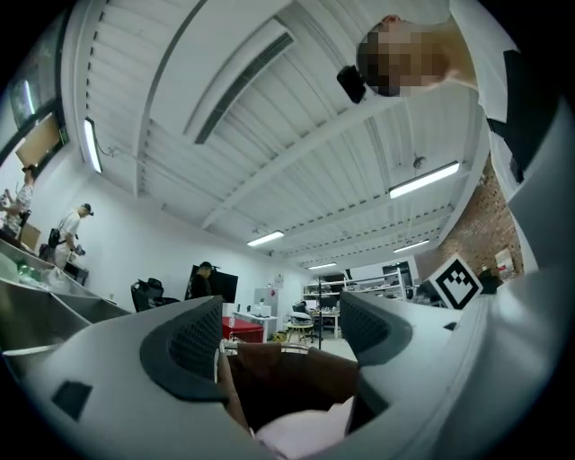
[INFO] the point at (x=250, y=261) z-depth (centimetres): 423
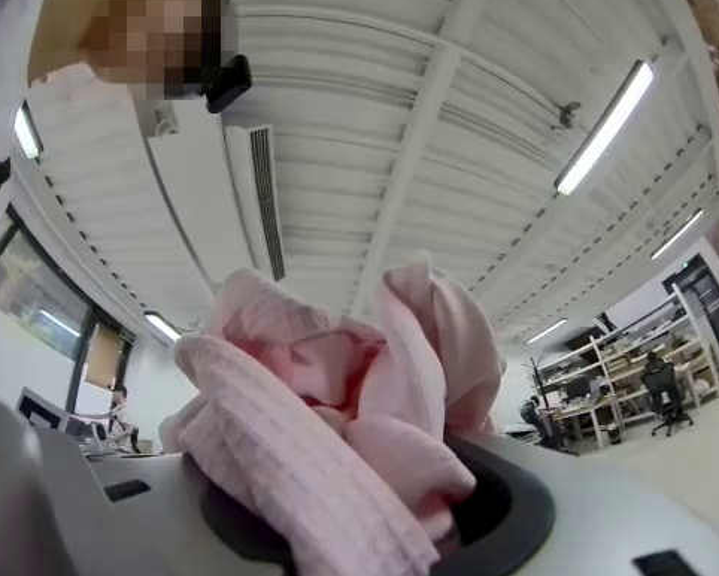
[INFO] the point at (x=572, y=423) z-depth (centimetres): 299
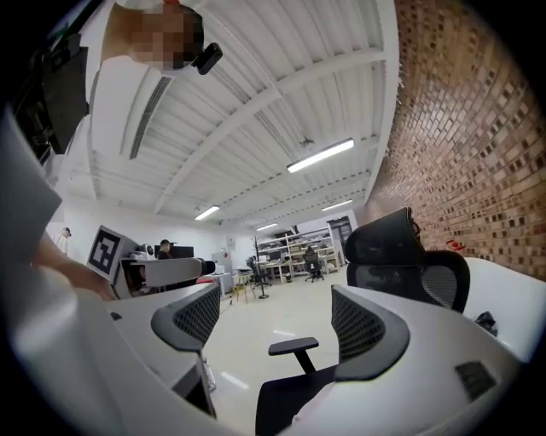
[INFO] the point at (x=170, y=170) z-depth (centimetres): 207
